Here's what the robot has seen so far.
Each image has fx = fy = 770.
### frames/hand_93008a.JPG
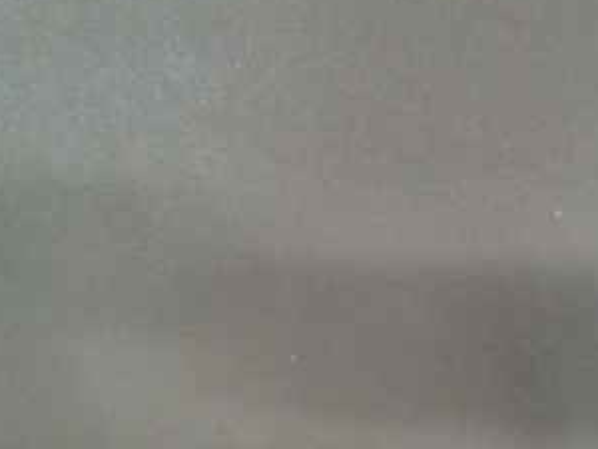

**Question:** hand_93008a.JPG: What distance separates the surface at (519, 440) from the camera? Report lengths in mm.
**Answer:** 143 mm.

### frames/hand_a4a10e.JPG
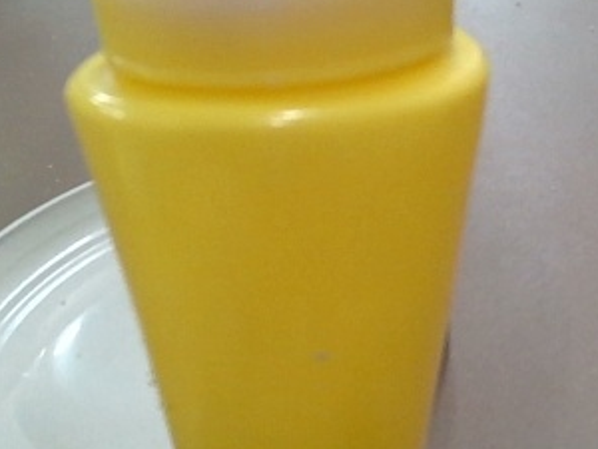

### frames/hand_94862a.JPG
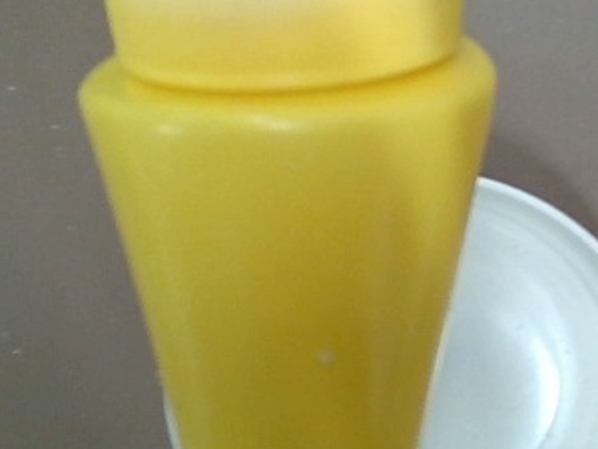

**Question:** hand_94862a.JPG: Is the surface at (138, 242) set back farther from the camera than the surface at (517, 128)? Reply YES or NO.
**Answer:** NO.

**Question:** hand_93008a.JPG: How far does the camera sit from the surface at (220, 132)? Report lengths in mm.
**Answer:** 146 mm.

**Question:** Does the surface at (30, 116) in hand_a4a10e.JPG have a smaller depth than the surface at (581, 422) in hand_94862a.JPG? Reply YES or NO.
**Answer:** NO.

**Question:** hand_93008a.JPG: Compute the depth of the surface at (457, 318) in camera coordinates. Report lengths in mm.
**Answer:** 143 mm.

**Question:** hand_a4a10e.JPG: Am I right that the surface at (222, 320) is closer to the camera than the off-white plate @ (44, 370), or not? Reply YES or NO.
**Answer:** YES.

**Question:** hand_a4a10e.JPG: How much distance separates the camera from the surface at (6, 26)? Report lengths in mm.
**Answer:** 718 mm.

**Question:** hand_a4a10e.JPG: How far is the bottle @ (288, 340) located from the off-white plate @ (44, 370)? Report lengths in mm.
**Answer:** 230 mm.

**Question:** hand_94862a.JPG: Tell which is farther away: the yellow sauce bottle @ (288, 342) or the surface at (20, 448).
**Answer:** The surface at (20, 448).

